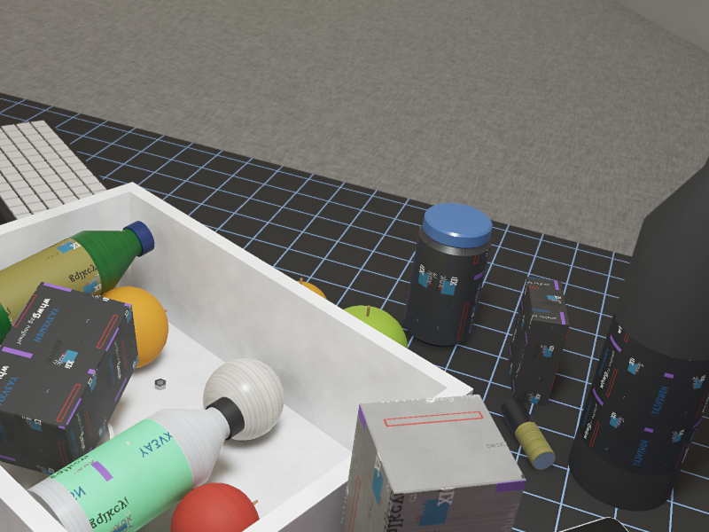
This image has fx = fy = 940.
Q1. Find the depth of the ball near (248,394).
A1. From the viewpoint of this photo, the ball near (248,394) is 739 millimeters away.

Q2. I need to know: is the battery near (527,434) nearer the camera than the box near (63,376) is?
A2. Nope.

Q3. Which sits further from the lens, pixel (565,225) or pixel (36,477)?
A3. In this photo, of pixel (36,477) and pixel (565,225), the more distant one is pixel (565,225).

